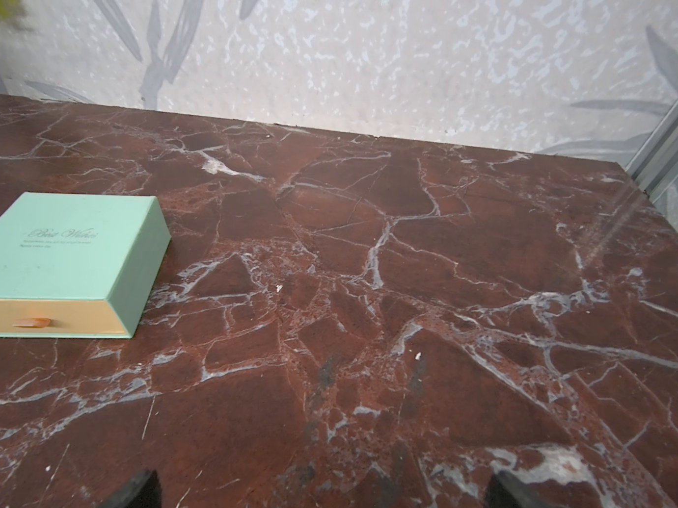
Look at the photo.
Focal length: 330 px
Prompt: For the TCP to reach the box near x=57, y=274, what translation is needed in the TCP frame in centimetres? Use a full sentence.
Response: Relative to the jaws and in their own frame, the box near x=57, y=274 is 14.8 cm to the left, 1.5 cm up and 10.7 cm forward.

